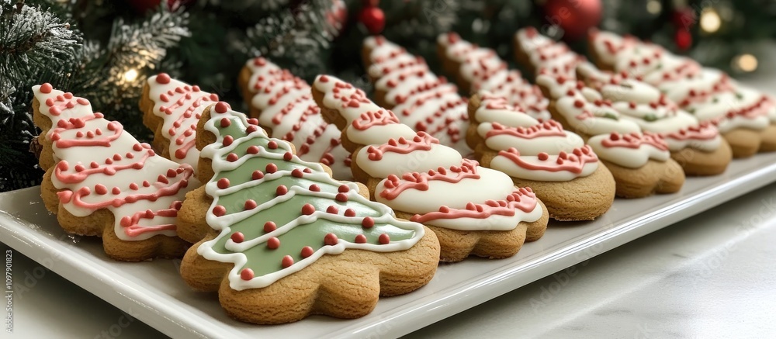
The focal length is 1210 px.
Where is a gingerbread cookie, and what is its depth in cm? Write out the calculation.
Pixel: (292, 233)
Endpoints: (204, 186), (409, 291)
Size in the image = √((409 - 204)² + (291 - 186)²) = 230 px
Actual size ≈ 7.5 cm
Depth = focal length · actual size / size in the image = 1210 · 7.5 / 230 = 39.5 cm
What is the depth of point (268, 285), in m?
0.375
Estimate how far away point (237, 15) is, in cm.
57.3
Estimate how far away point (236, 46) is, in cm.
57.1
